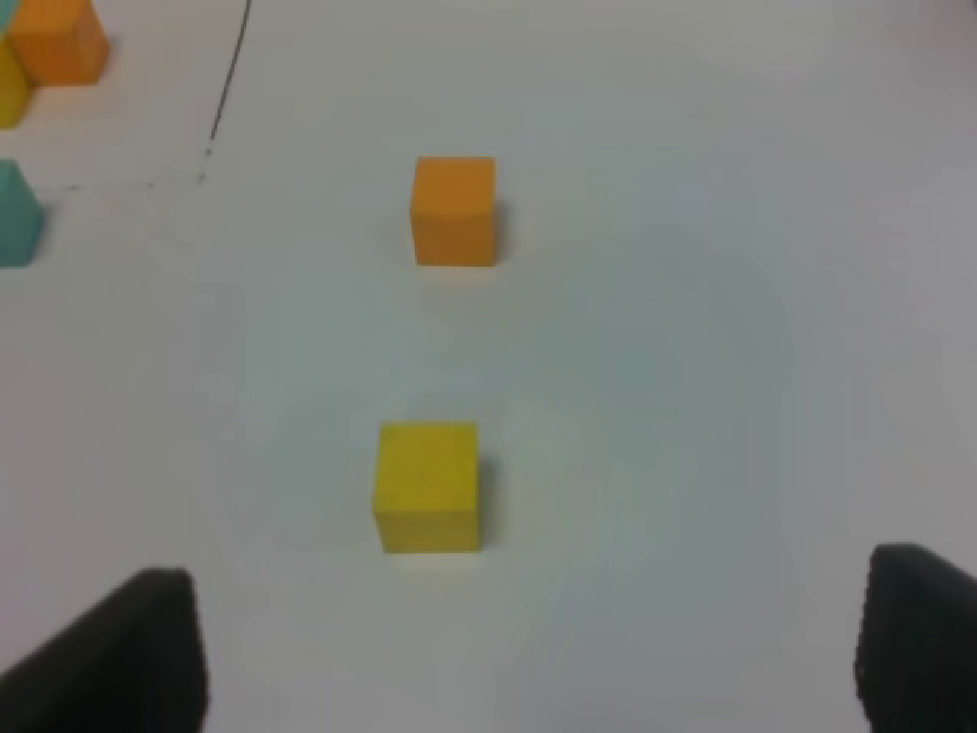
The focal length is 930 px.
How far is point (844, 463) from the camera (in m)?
0.404
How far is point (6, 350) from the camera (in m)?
0.428
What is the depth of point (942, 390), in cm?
43.0
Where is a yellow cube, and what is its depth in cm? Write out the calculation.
Position in the image: (429, 484)
Opposite edges: (425, 421), (428, 551)
Span in pixels = √((428 - 425)² + (551 - 421)²) = 130 px
Actual span ≈ 5.1 cm
Depth = focal length × actual span / span in pixels = 930 × 5.1 / 130 = 36.5 cm
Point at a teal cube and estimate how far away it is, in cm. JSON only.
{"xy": [14, 213], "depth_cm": 44.9}
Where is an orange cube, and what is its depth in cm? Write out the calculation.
Position in the image: (454, 209)
Opposite edges: (453, 158), (453, 264)
Span in pixels = 264 - 158 = 106 px
Actual span ≈ 5.1 cm
Depth = focal length × actual span / span in pixels = 930 × 5.1 / 106 = 44.7 cm
